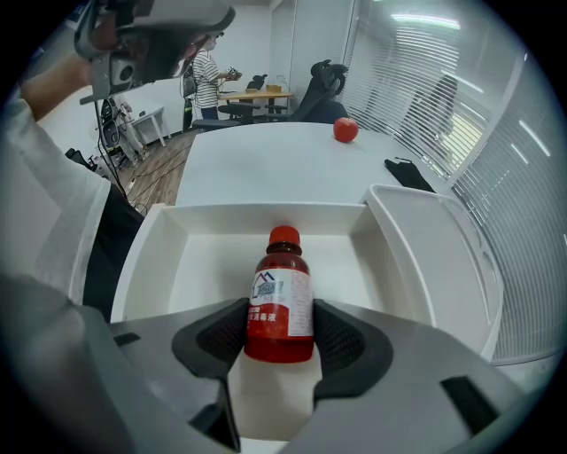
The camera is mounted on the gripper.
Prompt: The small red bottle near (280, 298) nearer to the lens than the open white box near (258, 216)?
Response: Yes

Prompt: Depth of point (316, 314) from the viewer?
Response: 8.4 cm

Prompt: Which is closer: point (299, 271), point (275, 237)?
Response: Point (299, 271)

